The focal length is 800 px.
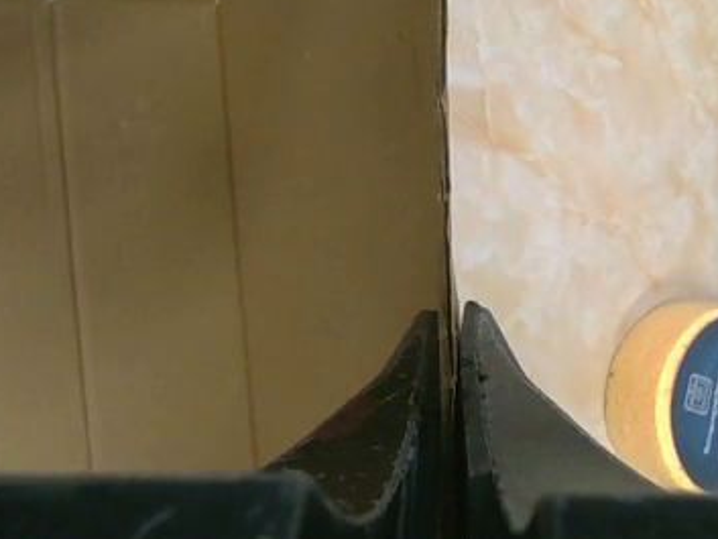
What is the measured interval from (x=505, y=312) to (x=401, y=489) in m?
0.311

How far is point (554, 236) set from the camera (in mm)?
390

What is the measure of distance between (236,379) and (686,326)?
22.4 centimetres

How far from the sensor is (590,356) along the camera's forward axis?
403 millimetres

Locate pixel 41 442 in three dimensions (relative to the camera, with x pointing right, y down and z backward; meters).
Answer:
(-0.105, 0.058, -0.289)

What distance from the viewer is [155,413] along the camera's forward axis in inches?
12.02

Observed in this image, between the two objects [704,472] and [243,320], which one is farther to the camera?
[704,472]

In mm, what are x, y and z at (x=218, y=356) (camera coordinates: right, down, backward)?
(-52, 33, -315)

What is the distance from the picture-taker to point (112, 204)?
11.73 inches

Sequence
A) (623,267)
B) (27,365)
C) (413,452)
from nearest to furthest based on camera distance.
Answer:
1. (413,452)
2. (27,365)
3. (623,267)

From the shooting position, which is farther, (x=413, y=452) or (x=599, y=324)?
(x=599, y=324)

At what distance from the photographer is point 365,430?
0.298ft

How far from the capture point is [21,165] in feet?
0.937

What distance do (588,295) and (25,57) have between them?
0.272 metres

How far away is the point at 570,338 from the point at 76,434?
229 mm

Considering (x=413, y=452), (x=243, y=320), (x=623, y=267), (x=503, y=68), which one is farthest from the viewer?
(x=623, y=267)

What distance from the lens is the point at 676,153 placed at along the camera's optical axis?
427 millimetres

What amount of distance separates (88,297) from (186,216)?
44 millimetres

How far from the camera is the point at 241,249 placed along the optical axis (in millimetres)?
312

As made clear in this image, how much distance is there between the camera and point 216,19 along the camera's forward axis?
313 mm

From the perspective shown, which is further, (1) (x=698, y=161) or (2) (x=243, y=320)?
(1) (x=698, y=161)

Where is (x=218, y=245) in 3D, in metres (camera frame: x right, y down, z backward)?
(-0.052, -0.010, -0.315)

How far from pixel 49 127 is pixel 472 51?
0.602 feet
